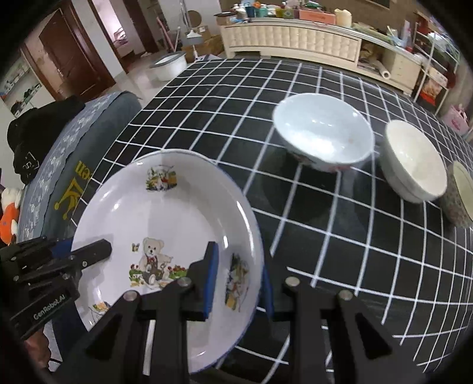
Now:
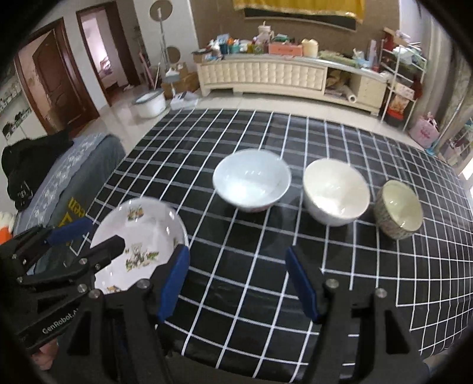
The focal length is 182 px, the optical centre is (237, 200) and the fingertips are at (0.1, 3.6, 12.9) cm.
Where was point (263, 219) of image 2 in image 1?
[334, 184]
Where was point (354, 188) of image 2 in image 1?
[429, 162]
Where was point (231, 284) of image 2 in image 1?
[294, 274]
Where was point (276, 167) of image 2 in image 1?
[352, 121]
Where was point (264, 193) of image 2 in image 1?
[336, 151]
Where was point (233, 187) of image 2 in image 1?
[295, 137]
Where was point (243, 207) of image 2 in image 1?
[319, 163]
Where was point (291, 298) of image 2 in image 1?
[370, 293]
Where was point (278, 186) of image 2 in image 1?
[353, 143]
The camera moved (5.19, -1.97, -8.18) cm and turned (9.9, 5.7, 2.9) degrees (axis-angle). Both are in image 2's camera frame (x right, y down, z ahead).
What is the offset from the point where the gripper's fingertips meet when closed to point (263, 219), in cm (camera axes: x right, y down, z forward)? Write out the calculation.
In image 1: (334, 184)
Lens distortion: too large to triangulate
Depth ≈ 28.1 cm
Right of the camera = (x - centre x) · depth / focal length = (263 - 237) · 28.1 / 182 = 4.0 cm
Down from the camera = (y - centre y) · depth / focal length = (219 - 200) · 28.1 / 182 = 2.9 cm
From the fingertips = (right, down, depth) - fingertips = (4.0, 2.9, 28.1) - (0.1, 3.6, 12.9) = (3.9, -0.7, 15.2) cm
Is that point where the fingertips would close? no
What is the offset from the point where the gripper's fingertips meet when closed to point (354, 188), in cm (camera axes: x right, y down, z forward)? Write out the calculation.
In image 1: (429, 162)
Lens distortion: too large to triangulate
Depth ≈ 24.9 cm
Right of the camera ≈ 19.0 cm
Down from the camera ≈ -1.9 cm
From the fingertips = (right, down, depth) - fingertips = (19.0, -1.9, 24.9) - (0.1, 3.6, 12.9) = (18.9, -5.5, 12.0) cm
Is that point where the fingertips would close? no
